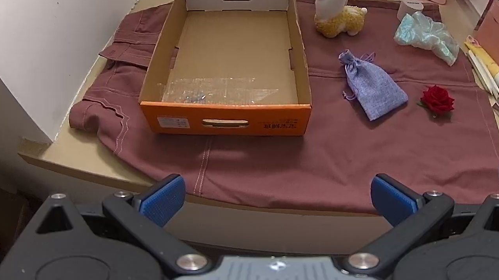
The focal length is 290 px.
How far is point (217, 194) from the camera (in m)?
0.351
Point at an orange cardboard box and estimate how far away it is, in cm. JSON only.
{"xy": [238, 76], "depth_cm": 48.5}
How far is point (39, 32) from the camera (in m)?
0.326
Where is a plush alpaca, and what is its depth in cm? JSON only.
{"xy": [334, 17], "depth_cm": 53.4}
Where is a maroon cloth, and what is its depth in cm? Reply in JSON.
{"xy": [325, 168], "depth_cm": 39.0}
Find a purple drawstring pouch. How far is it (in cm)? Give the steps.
Pixel: (373, 87)
Endpoints: (341, 53), (389, 111)
Apparent size = sqrt((389 - 341)^2 + (111 - 53)^2) = 75 px
Real size: about 12.5 cm
Depth = focal length * real size / apparent size = 290 * 12.5 / 75 = 48.3 cm
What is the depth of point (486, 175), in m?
0.389
